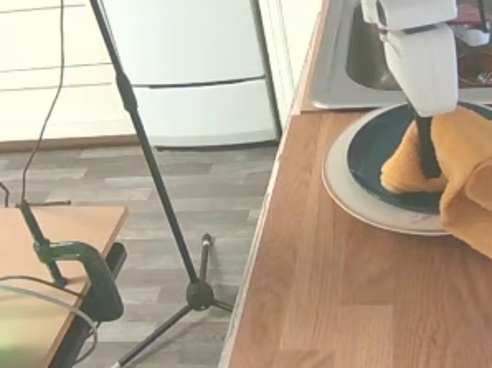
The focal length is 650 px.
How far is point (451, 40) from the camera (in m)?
0.566
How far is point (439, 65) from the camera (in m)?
0.566
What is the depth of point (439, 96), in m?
0.571
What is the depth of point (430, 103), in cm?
57.3
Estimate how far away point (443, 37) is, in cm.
56.7
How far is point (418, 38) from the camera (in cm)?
56.8
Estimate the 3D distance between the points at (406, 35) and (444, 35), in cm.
3.3
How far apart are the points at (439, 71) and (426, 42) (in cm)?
2.8
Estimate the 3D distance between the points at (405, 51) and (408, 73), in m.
0.019
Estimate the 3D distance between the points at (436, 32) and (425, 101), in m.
0.062
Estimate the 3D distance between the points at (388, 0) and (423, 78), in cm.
7.9
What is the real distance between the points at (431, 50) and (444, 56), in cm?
1.3
